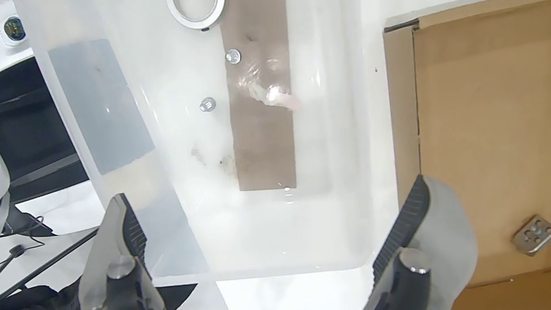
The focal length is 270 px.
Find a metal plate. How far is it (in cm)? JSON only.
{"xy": [535, 234], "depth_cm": 27.9}
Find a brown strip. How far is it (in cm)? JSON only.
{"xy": [260, 62], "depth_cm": 24.5}
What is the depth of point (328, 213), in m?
0.30
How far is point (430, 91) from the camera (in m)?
0.24
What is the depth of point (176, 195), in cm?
30.3
